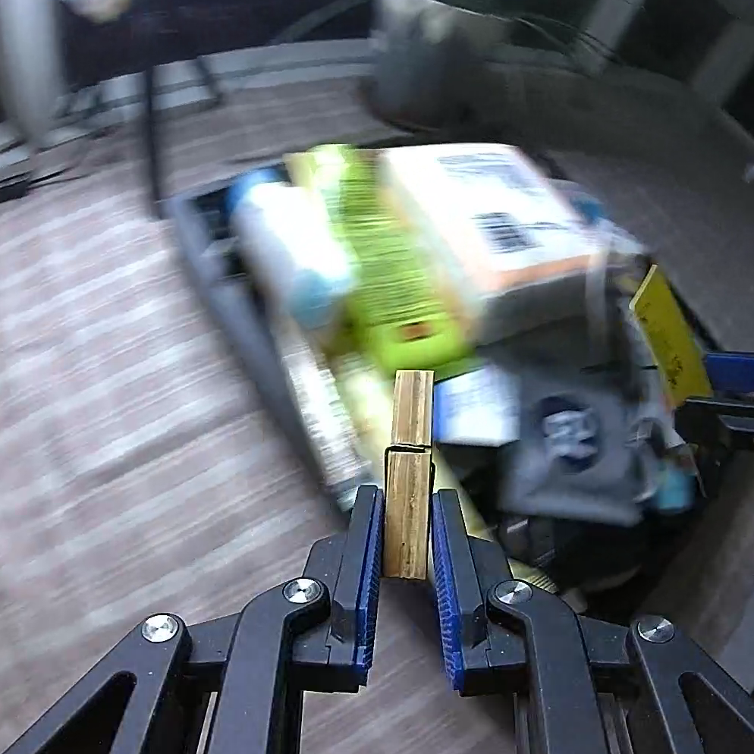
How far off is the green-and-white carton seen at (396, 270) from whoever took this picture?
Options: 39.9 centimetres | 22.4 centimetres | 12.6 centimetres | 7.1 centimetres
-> 22.4 centimetres
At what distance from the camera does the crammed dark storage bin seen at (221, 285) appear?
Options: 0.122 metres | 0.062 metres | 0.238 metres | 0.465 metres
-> 0.238 metres
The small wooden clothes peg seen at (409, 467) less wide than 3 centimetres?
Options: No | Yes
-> Yes
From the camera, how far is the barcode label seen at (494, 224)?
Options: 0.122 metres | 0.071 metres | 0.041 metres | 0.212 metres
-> 0.212 metres
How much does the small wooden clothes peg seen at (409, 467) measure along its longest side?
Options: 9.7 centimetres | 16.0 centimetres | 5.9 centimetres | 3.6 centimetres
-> 5.9 centimetres
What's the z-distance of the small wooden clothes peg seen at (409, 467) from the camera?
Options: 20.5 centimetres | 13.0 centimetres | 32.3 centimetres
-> 13.0 centimetres
